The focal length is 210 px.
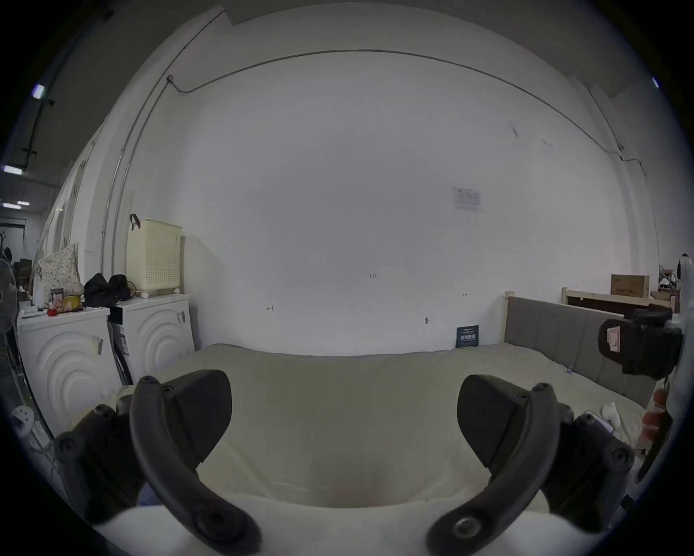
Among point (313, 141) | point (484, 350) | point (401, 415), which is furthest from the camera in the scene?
point (313, 141)

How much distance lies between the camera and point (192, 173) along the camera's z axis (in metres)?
1.237

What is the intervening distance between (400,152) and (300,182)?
0.691 meters

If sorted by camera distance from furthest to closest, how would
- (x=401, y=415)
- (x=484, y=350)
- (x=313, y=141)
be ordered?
(x=313, y=141) → (x=484, y=350) → (x=401, y=415)

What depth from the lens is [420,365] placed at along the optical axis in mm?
952

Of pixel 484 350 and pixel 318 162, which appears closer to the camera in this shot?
pixel 484 350

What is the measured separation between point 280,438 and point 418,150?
165.4cm

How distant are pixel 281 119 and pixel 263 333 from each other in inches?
61.79

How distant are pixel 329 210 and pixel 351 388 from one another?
976 millimetres

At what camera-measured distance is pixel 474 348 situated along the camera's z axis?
109.0 centimetres

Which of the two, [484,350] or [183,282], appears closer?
[484,350]

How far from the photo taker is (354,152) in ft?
3.901

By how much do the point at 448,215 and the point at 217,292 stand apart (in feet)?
5.350

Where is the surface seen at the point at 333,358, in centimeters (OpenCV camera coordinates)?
(-8.0, 45.2, 111.2)

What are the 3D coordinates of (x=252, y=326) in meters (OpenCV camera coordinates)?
(-0.626, 0.312, 1.233)

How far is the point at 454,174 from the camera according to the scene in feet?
3.789

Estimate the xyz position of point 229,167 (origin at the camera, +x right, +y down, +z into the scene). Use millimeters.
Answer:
(-883, -836, 1227)

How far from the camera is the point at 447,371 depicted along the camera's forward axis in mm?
843

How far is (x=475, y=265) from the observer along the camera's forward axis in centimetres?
116.8

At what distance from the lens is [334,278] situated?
1209 millimetres

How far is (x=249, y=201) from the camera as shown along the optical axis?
122.4 cm

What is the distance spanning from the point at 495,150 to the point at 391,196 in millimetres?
1014
